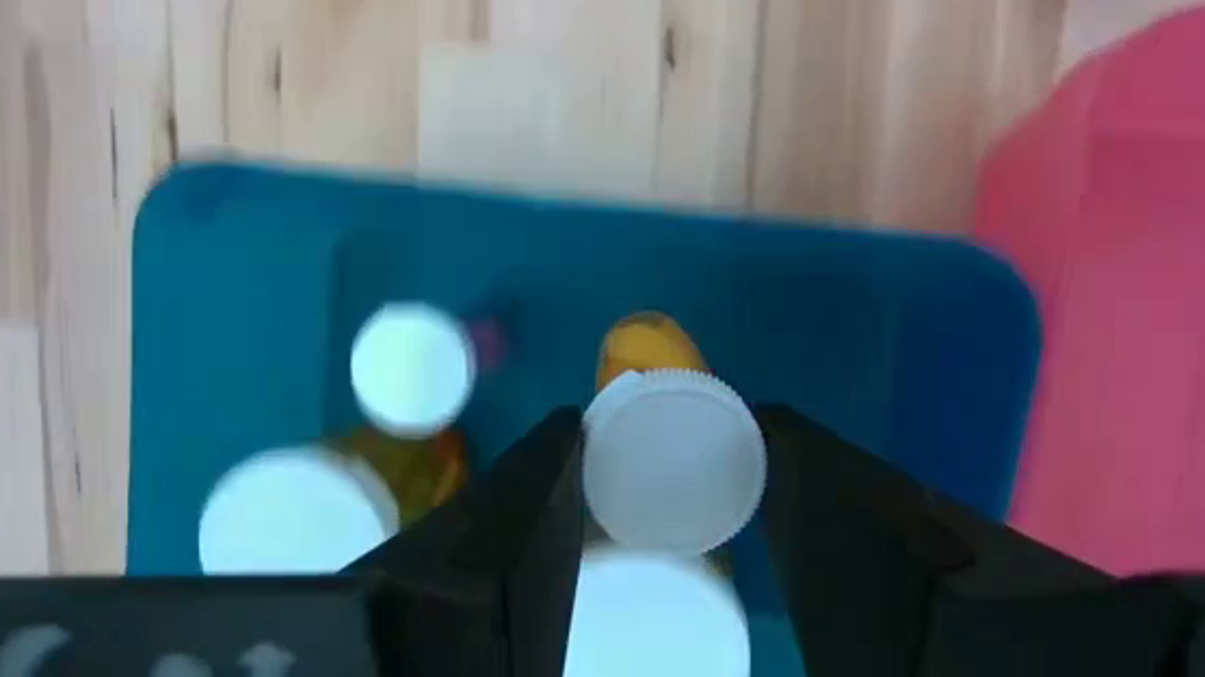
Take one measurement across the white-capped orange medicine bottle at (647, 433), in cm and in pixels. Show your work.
Physical span ≈ 2.4 cm
Edges: (587, 433), (760, 433)
Span in the image = 760 − 587 = 173 px
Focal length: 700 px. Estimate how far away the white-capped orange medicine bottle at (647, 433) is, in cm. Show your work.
Distance = focal length × physical span ÷ span in the image = 700 × 2.4 ÷ 173 = 9.7 cm
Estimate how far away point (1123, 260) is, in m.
0.186
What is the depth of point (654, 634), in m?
0.140
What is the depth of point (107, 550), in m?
0.238
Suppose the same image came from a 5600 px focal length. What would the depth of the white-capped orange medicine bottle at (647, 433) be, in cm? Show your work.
Distance = focal length × physical span ÷ span in the image = 5600 × 2.4 ÷ 173 = 77.7 cm
